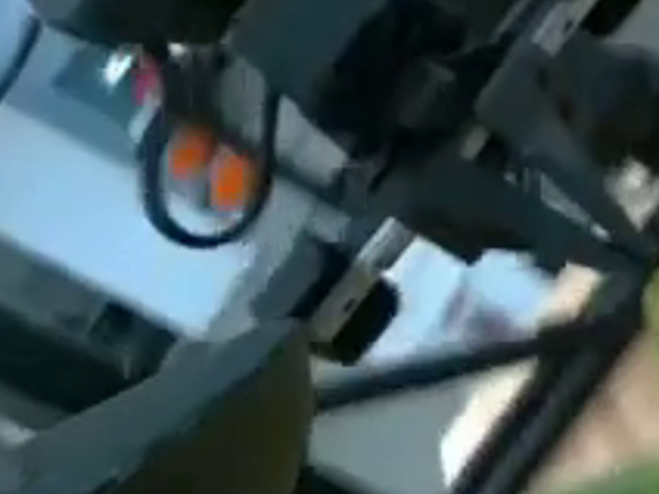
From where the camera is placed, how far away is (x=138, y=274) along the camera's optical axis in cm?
578.9

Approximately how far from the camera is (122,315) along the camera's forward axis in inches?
231.41

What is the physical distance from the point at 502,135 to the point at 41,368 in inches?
18.99

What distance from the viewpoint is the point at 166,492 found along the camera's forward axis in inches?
3.25

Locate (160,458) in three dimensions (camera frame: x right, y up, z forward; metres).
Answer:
(-0.012, -0.016, 0.082)

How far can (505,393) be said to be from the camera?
0.845m

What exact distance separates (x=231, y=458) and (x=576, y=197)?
23.0 cm

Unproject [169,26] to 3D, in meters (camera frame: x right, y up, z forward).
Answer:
(-0.048, 0.070, 0.333)

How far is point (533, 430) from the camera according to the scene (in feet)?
2.532

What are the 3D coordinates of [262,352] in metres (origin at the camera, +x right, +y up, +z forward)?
(-0.006, -0.010, 0.101)

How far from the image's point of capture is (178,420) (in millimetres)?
86

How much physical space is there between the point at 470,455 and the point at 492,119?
1.888ft

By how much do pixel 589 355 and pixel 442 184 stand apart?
0.468m

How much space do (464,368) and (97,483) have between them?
671mm

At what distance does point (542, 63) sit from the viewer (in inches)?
12.52

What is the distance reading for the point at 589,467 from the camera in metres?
0.701

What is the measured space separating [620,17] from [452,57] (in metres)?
0.072

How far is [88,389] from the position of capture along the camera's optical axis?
72.8 centimetres
